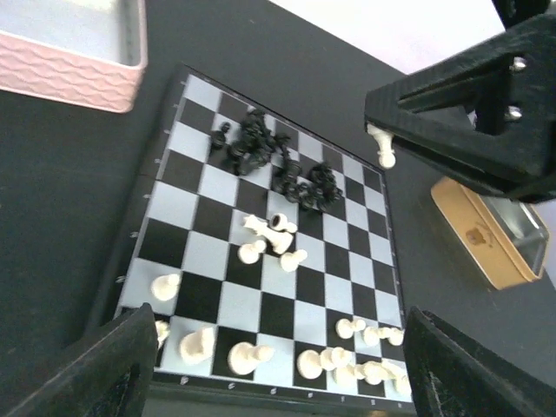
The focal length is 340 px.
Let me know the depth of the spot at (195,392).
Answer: 20.4 cm
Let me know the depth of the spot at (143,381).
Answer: 8.4 cm
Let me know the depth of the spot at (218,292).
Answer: 24.0 cm
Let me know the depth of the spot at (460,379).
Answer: 6.5 cm
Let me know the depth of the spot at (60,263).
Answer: 20.8 cm
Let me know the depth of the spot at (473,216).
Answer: 48.4 cm
